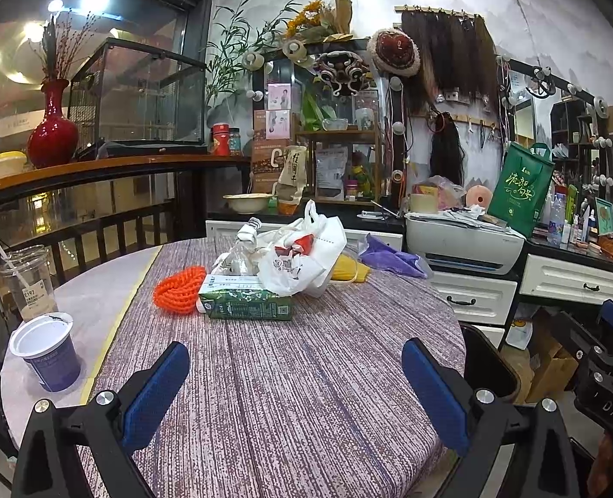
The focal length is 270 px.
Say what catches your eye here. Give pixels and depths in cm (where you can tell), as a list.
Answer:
- orange net [178, 290]
- green carton [247, 303]: 31.7 cm
- clear bottle [243, 253]
- red vase [53, 137]
- purple striped cloth [295, 387]: 22.0 cm
- purple bag [394, 260]: 50.0 cm

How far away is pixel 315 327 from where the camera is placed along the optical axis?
32.1 cm

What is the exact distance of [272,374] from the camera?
0.237 m

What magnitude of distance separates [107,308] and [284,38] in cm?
139.6

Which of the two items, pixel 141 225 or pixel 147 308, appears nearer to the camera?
pixel 147 308

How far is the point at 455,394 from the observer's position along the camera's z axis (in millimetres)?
67

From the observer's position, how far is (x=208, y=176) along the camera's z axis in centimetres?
151.0

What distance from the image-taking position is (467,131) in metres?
0.966

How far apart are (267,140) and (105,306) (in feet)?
3.357

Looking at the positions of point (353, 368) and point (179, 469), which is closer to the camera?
point (179, 469)

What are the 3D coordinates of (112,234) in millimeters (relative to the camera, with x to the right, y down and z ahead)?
(-1058, -100, 1172)

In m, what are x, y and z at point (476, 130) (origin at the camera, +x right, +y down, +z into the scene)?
(0.780, -0.555, 0.948)

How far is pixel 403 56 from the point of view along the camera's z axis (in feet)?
2.635

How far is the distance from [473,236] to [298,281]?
2.132 feet

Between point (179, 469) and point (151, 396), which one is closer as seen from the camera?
point (151, 396)

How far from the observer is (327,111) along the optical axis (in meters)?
1.164

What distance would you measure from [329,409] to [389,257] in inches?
14.36

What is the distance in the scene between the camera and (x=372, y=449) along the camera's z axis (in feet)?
0.493
